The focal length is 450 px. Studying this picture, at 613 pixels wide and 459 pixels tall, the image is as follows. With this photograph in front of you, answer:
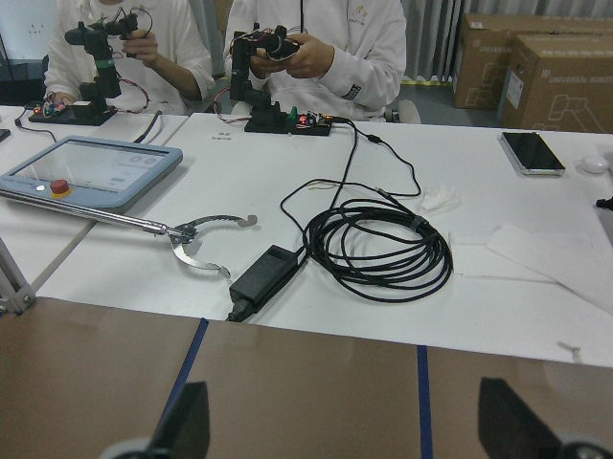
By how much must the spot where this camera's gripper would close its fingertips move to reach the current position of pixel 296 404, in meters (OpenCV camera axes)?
(-0.023, 0.107, 0.259)

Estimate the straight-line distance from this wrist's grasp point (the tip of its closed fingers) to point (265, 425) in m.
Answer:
0.277

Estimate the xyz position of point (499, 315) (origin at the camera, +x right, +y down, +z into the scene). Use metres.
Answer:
(0.253, 0.114, 0.590)

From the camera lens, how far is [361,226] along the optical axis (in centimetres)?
73.8

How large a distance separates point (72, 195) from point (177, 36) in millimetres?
844

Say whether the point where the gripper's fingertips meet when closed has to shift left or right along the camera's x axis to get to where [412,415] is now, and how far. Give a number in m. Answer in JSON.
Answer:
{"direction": "right", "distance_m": 0.083}

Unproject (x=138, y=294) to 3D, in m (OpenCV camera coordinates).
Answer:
(-0.244, 0.093, 0.638)

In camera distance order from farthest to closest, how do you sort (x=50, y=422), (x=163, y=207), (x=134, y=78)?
1. (x=134, y=78)
2. (x=163, y=207)
3. (x=50, y=422)

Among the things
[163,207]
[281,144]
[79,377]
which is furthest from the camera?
[281,144]

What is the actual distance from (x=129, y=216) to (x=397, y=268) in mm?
438

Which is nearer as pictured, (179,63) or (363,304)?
(363,304)

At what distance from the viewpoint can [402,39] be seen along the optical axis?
134.3cm

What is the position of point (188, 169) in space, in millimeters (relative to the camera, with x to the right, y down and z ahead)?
(-244, -122, 904)

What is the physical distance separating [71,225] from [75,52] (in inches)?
37.50

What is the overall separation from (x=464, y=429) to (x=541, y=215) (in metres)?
0.481

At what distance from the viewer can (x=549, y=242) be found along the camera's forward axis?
698mm

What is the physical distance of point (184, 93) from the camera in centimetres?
141.9

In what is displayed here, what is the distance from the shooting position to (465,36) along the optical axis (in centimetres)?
266.9

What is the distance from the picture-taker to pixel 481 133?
991 mm

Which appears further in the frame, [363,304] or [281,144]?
[281,144]

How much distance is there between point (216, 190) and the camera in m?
0.842

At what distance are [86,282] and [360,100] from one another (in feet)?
3.015

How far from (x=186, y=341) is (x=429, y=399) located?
0.837 feet

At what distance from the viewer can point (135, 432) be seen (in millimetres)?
403

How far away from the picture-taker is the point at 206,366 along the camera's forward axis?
0.453 meters

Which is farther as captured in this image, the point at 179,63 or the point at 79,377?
the point at 179,63

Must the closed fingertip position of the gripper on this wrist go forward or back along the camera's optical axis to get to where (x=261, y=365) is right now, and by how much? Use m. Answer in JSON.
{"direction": "forward", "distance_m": 0.293}
